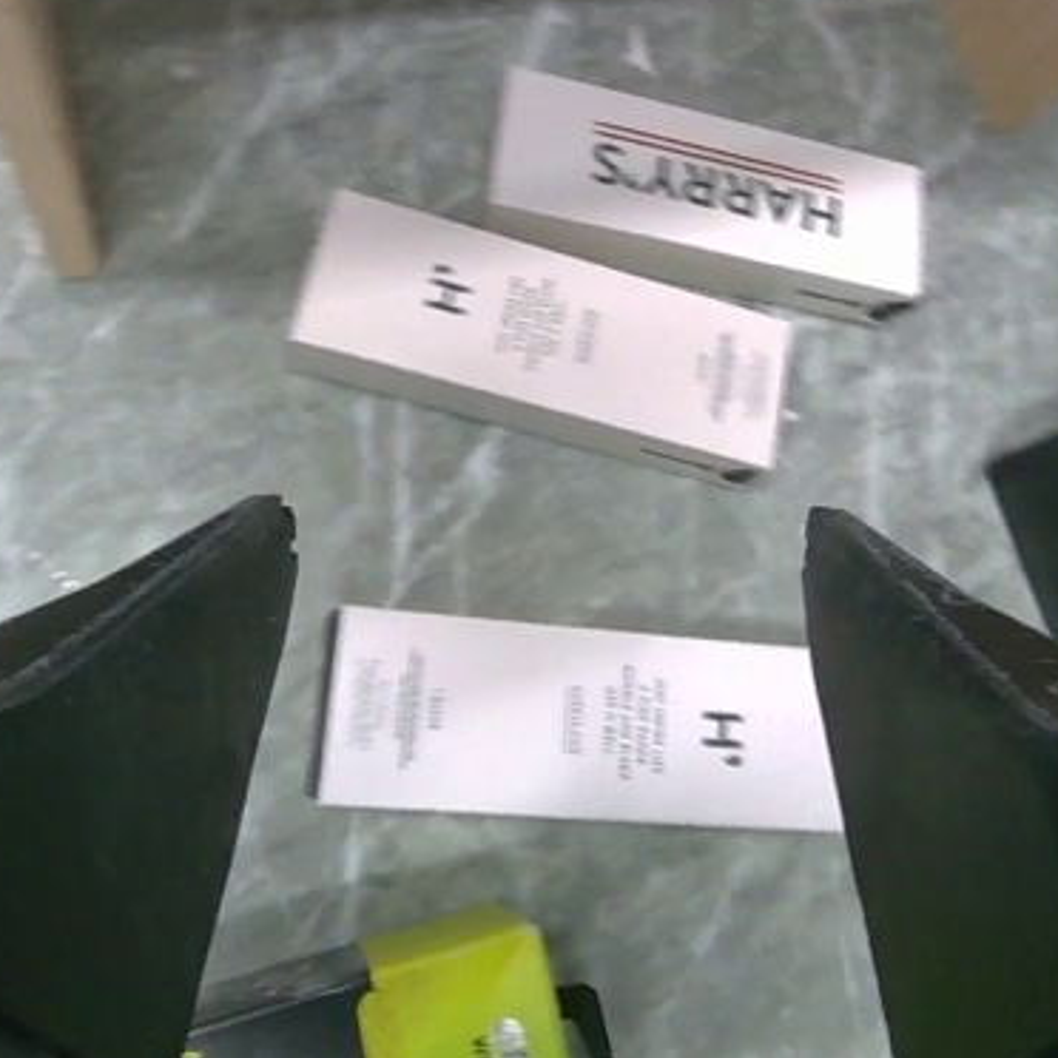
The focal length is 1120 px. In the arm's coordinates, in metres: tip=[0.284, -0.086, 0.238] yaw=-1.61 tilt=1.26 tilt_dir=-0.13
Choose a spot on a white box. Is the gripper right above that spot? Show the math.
White box: pixel (445, 317)
Spot straight below the gripper: (391, 684)
Offset right in the picture ~ 0.008 m
Offset up in the picture ~ 0.117 m
Picture right, in the arm's axes = (cos(yaw), sin(yaw)) = (cos(-1.61), sin(-1.61)) = (-0.039, -0.999)
Picture up, in the arm's axes = (-sin(yaw), cos(yaw)) = (0.999, -0.039)
Move = offset right * picture right + offset up * picture up = 0.008 * (-0.039, -0.999) + 0.117 * (0.999, -0.039) = (0.117, -0.013) m
Goal = tip + move = (0.284, -0.086) + (0.117, -0.013) = (0.401, -0.099) m
Length of the move = sqrt(0.117**2 + (-0.013)**2) = 0.118 m
Lined up (within 0.02 m)? 0.118 >= 0.02, so no
